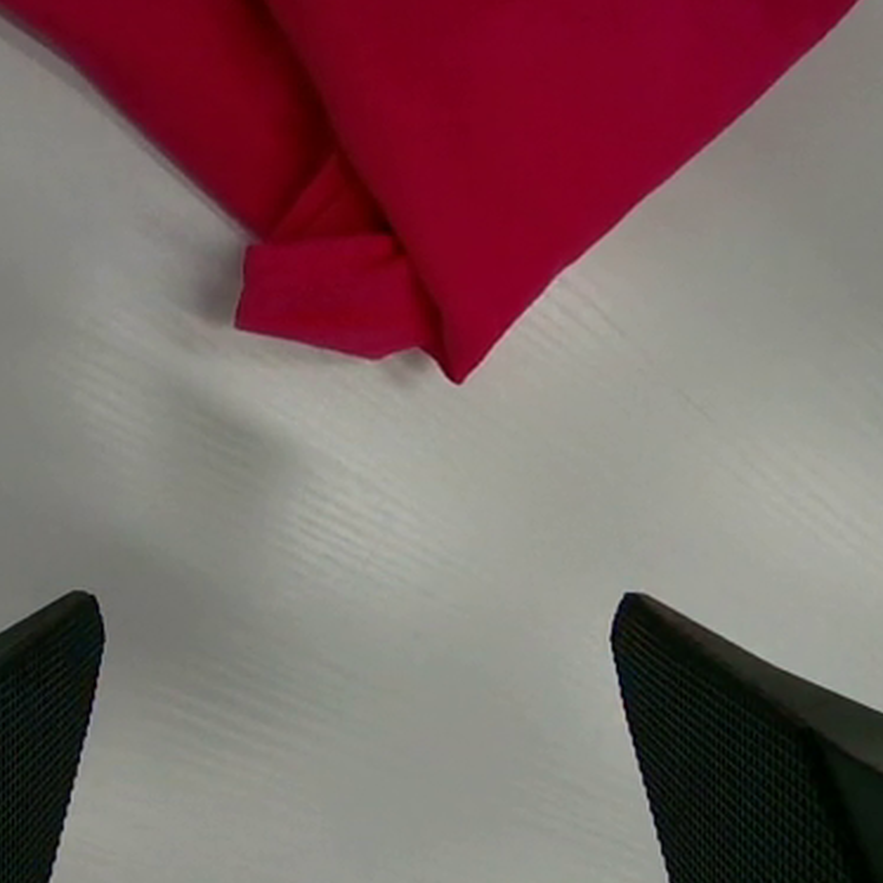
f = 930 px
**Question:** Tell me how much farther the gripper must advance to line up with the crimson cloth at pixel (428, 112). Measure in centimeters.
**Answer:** 10.4 cm.

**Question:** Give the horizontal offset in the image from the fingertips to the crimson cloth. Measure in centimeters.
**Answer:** Approximately 1.5 cm to the right.

